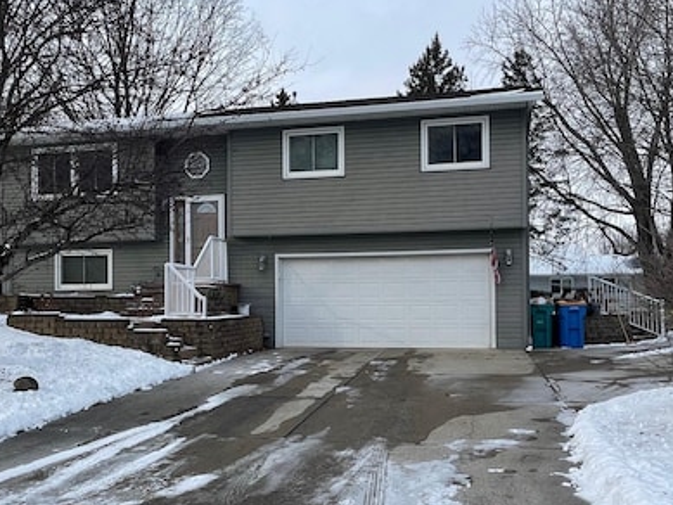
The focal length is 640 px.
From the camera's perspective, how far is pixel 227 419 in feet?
23.3

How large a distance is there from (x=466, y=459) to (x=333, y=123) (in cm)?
1055

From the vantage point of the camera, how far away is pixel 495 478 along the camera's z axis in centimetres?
489

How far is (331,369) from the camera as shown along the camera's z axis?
427 inches

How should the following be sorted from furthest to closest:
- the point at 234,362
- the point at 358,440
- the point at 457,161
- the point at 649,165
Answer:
the point at 649,165 → the point at 457,161 → the point at 234,362 → the point at 358,440

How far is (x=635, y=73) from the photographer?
18060 mm

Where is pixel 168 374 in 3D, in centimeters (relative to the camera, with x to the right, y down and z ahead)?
(-270, 196, 1010)

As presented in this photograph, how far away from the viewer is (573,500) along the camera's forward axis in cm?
439

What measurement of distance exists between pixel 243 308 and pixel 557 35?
13.0m

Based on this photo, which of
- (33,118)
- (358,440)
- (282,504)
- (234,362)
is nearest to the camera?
(282,504)

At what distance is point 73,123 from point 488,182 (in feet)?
27.9

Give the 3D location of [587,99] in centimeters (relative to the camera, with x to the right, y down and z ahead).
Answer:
(723, -439, 1942)

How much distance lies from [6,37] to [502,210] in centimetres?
970

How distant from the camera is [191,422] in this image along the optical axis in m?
6.98

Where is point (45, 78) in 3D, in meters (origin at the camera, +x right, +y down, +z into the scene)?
(-3.85, -2.29, 8.50)

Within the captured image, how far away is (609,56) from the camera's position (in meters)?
18.6

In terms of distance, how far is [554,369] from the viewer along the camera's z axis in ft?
35.3

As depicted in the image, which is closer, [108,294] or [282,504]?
[282,504]

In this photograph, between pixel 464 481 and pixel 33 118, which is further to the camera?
pixel 33 118

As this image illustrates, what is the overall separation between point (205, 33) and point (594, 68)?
500 inches

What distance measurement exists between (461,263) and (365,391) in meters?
6.33

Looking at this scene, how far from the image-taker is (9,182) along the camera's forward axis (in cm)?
1055

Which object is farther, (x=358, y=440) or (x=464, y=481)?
(x=358, y=440)
